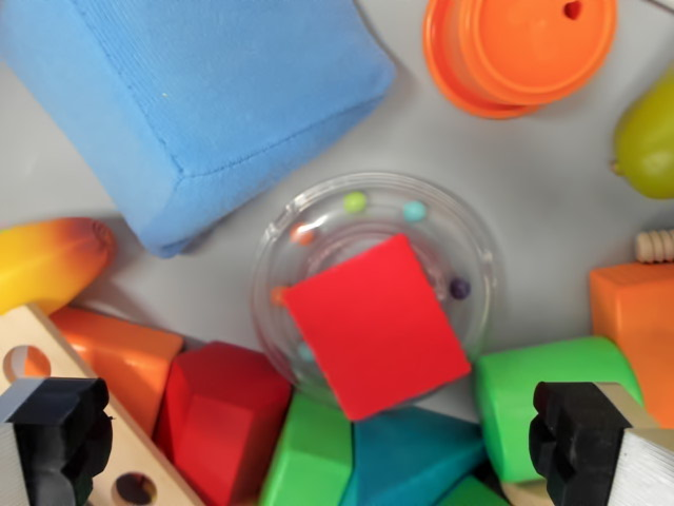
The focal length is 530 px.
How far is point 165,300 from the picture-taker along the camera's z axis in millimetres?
191

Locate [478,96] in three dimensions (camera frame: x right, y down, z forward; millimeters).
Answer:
(39, -46, 157)

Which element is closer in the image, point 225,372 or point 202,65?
point 202,65

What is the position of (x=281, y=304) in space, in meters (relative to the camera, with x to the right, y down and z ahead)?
(-0.022, 0.017, 0.184)

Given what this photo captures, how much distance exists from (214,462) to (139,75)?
0.114 m

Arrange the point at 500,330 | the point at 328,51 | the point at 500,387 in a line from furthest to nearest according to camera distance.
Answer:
the point at 500,330, the point at 500,387, the point at 328,51

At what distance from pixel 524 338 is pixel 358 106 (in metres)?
0.105

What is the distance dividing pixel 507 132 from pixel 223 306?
115 millimetres

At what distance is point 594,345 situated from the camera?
183mm

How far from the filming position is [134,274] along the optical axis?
0.619 ft

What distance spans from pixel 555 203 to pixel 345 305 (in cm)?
8.4

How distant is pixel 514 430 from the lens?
0.543 ft

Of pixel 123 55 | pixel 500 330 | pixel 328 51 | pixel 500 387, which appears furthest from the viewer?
pixel 500 330

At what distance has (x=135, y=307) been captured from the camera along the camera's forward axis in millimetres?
192

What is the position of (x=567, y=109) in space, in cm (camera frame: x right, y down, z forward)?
(7.2, -4.7, 17.4)

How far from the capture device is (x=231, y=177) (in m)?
0.136

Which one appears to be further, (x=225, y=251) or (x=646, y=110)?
(x=225, y=251)

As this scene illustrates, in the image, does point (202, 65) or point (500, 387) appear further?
point (500, 387)

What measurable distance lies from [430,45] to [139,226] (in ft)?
0.342

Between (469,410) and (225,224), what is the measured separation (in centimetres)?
11.7

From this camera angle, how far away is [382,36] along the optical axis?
16.8cm

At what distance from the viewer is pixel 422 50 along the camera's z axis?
0.169 meters

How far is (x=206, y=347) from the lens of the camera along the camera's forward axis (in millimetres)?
192
